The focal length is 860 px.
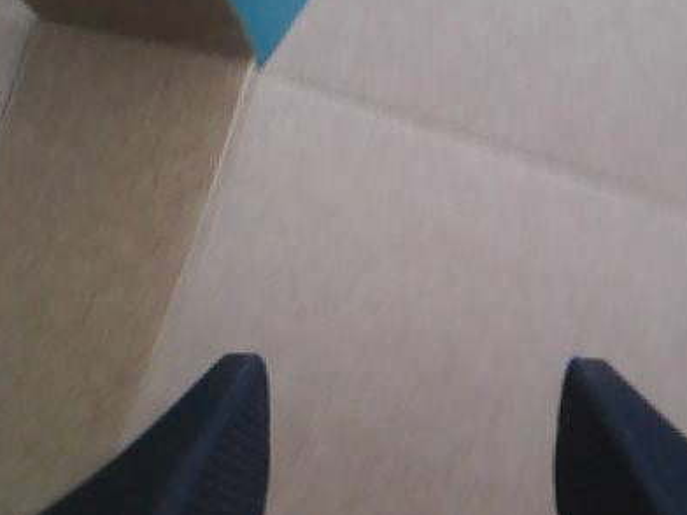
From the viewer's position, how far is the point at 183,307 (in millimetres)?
325

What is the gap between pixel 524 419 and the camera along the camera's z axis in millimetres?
299

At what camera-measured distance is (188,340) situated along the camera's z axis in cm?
32.1

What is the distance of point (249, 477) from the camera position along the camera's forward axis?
11.2cm

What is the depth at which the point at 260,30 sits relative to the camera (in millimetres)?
377

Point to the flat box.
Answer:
[510, 212]

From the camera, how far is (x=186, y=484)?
88 millimetres

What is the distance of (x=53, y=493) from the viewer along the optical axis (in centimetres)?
32.6

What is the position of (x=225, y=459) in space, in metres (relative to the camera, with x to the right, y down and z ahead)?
(-0.013, 0.022, 0.099)

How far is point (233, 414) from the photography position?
0.10 metres

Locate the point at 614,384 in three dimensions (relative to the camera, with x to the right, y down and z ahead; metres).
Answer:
(0.034, 0.016, 0.109)
